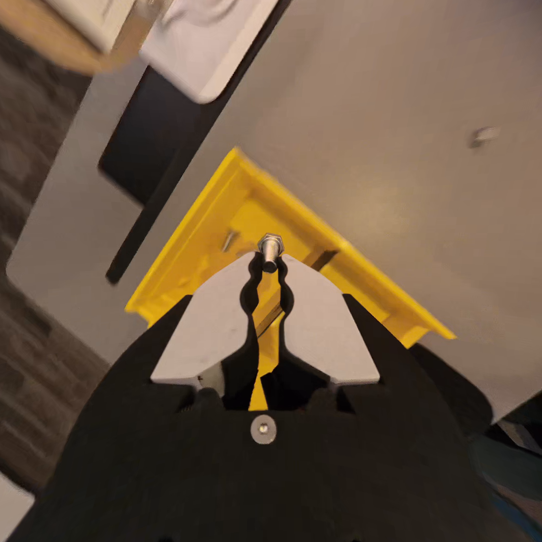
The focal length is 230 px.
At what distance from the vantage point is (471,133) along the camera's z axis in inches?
10.56

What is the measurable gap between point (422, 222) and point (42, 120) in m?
1.678

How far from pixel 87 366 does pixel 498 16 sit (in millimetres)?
1951

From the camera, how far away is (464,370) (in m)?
0.321

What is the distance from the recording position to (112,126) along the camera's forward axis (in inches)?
12.96

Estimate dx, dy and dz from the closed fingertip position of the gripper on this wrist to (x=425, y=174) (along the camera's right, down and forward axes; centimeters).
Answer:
(19.3, -11.1, 13.9)

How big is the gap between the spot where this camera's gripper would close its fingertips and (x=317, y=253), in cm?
18.7

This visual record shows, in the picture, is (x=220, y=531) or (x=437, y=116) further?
(x=437, y=116)

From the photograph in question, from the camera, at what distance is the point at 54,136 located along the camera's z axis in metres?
1.112

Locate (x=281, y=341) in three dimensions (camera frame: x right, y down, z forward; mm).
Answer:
(3, 23, 75)

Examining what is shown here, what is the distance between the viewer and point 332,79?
27.8 centimetres

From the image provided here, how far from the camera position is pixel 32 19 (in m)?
0.146

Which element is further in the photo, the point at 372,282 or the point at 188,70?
the point at 188,70

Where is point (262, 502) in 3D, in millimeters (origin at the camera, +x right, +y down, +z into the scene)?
(-2, 41, 40)

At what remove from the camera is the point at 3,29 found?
41.31 inches

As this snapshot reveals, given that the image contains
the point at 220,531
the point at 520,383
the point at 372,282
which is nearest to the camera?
the point at 220,531

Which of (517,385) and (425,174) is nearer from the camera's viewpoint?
(425,174)

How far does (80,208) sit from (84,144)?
3.78 inches

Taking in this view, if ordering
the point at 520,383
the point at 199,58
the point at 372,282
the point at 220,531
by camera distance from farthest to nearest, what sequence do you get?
1. the point at 520,383
2. the point at 199,58
3. the point at 372,282
4. the point at 220,531

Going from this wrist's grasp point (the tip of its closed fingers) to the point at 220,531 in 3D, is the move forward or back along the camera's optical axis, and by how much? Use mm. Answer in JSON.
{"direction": "back", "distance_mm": 106}

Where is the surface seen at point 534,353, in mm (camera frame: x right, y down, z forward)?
(352, 111, 303)

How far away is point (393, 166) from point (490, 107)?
0.115m

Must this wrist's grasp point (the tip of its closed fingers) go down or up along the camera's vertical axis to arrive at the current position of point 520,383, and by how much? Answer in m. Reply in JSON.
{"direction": "down", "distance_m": 0.164}

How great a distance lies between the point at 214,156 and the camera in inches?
12.47

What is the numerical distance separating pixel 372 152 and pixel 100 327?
50.5 cm

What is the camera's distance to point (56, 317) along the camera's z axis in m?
0.407

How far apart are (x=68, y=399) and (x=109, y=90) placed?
1.876m
